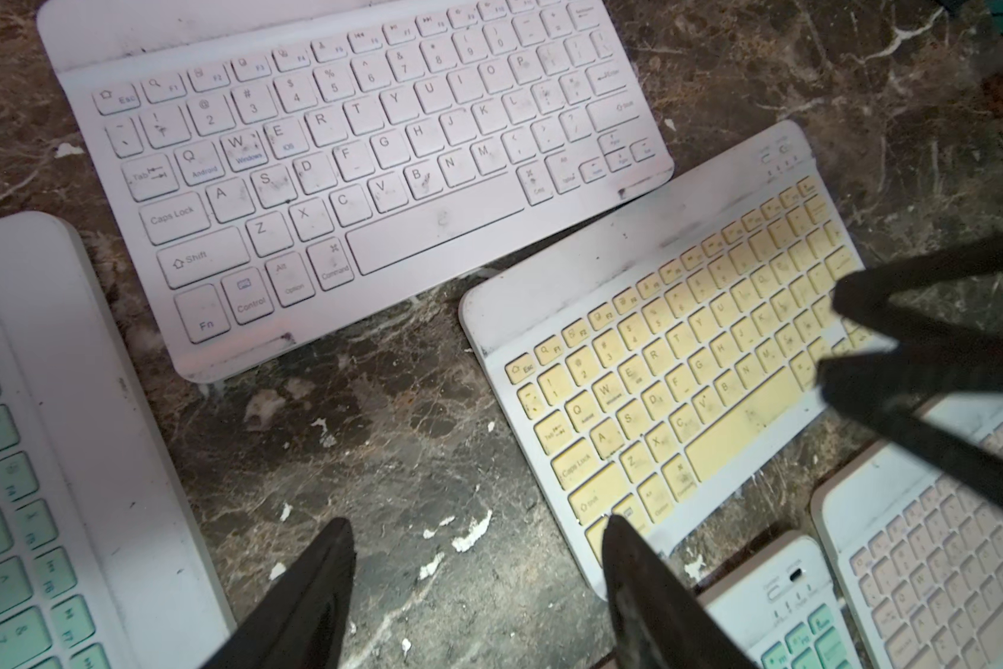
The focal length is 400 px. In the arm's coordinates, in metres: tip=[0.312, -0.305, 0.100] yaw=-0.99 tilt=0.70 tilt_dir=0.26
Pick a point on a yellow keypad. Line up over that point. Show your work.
Yellow keypad: at (557, 384)
Where the gripper would land: (425, 472)
Error right in the picture ≈ 0.063 m
Error up in the picture ≈ 0.035 m
Picture right, in the arm's axes = (cos(yaw), sin(yaw)) = (cos(-0.99), sin(-0.99)) = (0.549, -0.836)
Picture up, in the arm's axes = (-sin(yaw), cos(yaw)) = (0.836, 0.549)
Move = error right × picture right + error up × picture up = 0.063 × (0.549, -0.836) + 0.035 × (0.836, 0.549) = (0.064, -0.033) m
Goal = tip + move = (0.312, -0.305) + (0.064, -0.033) = (0.376, -0.338) m
Distance to move = √(0.064² + (-0.033)²) = 0.072 m
Lined up already (within 0.02 m)? 0.072 ≥ 0.02, so no
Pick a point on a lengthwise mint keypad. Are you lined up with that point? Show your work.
Lengthwise mint keypad: at (19, 609)
Where the gripper would land: (425, 472)
Error right in the picture ≈ -0.134 m
Error up in the picture ≈ -0.034 m
Picture right, in the arm's axes = (cos(yaw), sin(yaw)) = (cos(-0.99), sin(-0.99)) = (0.549, -0.836)
Picture up, in the arm's axes = (-sin(yaw), cos(yaw)) = (0.836, 0.549)
Move = error right × picture right + error up × picture up = -0.134 × (0.549, -0.836) + (-0.034) × (0.836, 0.549) = (-0.102, 0.093) m
Goal = tip + move = (0.312, -0.305) + (-0.102, 0.093) = (0.210, -0.212) m
Distance to move = √((-0.102)² + 0.093²) = 0.138 m
Lined up (within 0.02 m)? 0.138 ≥ 0.02, so no
